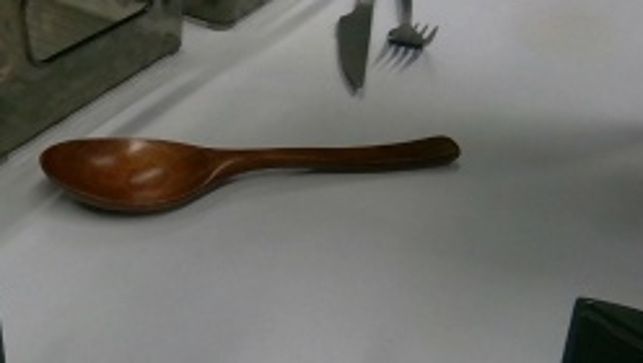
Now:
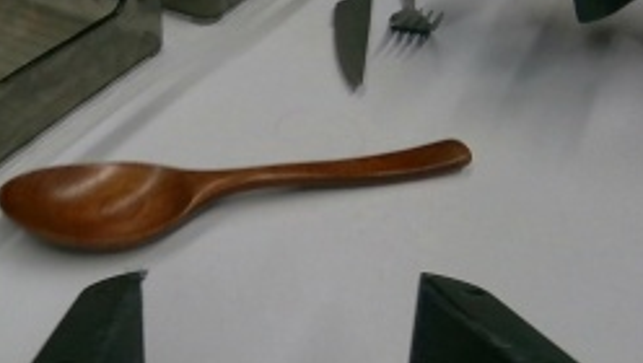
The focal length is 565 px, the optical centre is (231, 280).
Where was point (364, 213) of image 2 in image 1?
[363, 195]
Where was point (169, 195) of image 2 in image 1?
[191, 169]
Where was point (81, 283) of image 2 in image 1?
[111, 241]
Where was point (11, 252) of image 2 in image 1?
[50, 210]
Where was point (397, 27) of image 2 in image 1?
[395, 41]
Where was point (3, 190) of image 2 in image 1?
[45, 156]
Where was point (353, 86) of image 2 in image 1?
[354, 89]
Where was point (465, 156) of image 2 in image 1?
[455, 151]
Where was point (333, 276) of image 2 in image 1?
[335, 245]
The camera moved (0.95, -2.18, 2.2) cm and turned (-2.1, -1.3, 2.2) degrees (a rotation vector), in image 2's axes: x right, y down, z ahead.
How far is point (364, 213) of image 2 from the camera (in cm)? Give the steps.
Match in image 1: (363, 195)
Lens distortion: small
Corrected for the turn = (363, 195) rotated by (2.1, 1.3, -2.2) degrees = (374, 168)
Disparity in y = 168 − 213 = -45 px
Pixels from centre = 168 − 280 = -112 px
Depth = (focal length × move down − pixels from centre × move ahead) / disparity = (565 × (-2.18) − (-112) × 2.2) / (-45) = (-1231.7 − (-246.4)) / (-45) = -985.3 / (-45) = 21.9 cm
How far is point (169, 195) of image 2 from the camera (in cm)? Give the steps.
Match in image 1: (191, 169)
Lens distortion: small
Corrected for the turn = (191, 169) rotated by (2.1, 1.3, -2.2) degrees = (199, 149)
Disparity in y = 149 − 195 = -46 px
Pixels from centre = 149 − 280 = -131 px
Depth = (focal length × move down − pixels from centre × move ahead) / disparity = (565 × (-2.18) − (-131) × 2.2) / (-46) = (-1231.7 − (-288.2)) / (-46) = -943.5 / (-46) = 20.5 cm
